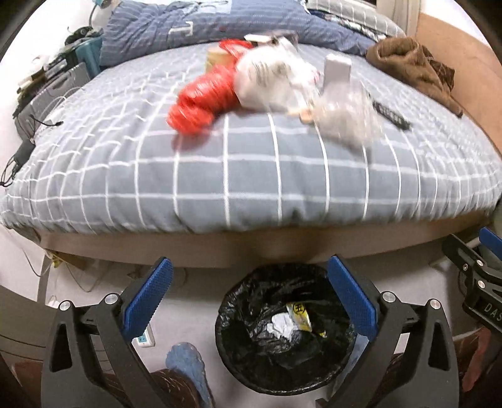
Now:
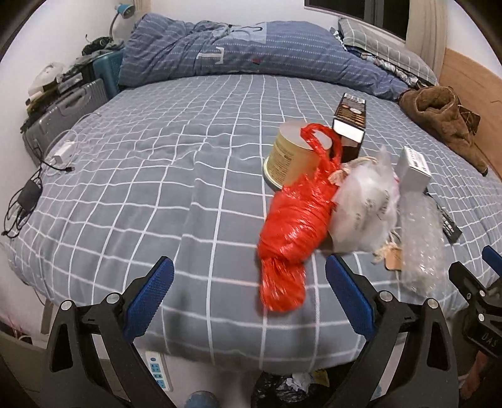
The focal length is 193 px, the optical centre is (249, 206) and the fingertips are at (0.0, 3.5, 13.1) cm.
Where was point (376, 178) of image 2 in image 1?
[273, 53]
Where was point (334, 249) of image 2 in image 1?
[243, 105]
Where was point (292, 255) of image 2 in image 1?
[199, 100]
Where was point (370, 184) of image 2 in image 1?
[267, 56]
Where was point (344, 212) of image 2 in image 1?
[242, 73]
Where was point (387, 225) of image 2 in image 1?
[301, 95]
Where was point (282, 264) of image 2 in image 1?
[191, 105]
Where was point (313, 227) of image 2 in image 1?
[217, 84]
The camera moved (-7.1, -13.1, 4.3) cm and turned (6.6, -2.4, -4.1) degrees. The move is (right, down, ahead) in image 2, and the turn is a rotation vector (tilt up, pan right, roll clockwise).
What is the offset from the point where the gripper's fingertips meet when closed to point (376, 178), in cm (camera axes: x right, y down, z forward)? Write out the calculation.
In image 1: (273, 53)
Lens distortion: too large to triangulate
Estimated depth ≈ 14.7 cm
Right of the camera ≈ 11.5 cm
Down from the camera ≈ -2.5 cm
Offset = (right, down, depth) − fingertips = (11.5, -2.5, 14.7) − (0.0, 3.5, 13.1) = (11.5, -6.0, 1.6) cm
Between the fingers? no
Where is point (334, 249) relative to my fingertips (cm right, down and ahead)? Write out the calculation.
In image 1: (243, 105)
Lens distortion: too large to triangulate
Estimated depth ≈ 16.4 cm
Right of the camera ≈ 8.0 cm
Down from the camera ≈ 4.0 cm
Offset = (right, down, depth) − fingertips = (8.0, 4.0, 16.4) − (0.0, 3.5, 13.1) = (8.0, 0.5, 3.3) cm
Between the fingers? no
